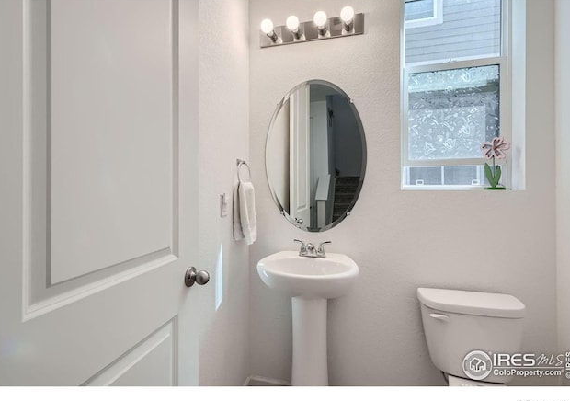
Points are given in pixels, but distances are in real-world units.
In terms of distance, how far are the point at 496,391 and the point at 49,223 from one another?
2.58 feet

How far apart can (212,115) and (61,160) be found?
2.94ft

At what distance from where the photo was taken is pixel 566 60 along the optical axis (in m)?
1.27

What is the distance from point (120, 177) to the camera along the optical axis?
0.61 meters

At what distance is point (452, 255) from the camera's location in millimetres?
1500

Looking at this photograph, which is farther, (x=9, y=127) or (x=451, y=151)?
(x=451, y=151)

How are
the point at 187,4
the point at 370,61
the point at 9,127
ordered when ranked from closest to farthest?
1. the point at 9,127
2. the point at 187,4
3. the point at 370,61

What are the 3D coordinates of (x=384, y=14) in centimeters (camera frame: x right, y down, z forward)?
(53, -99, 158)

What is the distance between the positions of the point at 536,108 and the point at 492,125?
0.70 feet

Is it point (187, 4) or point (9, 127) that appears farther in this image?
point (187, 4)

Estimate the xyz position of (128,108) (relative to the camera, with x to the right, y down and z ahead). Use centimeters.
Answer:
(-33, -20, 62)

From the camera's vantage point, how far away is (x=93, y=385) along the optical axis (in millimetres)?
539

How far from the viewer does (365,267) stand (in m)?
1.60

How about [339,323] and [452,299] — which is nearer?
[452,299]

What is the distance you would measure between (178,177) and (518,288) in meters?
1.62

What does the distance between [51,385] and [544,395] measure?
31.3 inches

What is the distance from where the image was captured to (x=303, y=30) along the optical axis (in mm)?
1676

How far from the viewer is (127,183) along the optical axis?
624mm

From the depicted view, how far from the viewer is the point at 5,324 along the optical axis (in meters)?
0.40

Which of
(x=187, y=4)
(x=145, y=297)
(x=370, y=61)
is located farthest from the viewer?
(x=370, y=61)

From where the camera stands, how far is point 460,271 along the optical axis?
1491 millimetres

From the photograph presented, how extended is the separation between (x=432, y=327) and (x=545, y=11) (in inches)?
61.2

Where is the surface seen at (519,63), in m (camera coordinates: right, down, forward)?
(1.16, -0.68, 1.47)
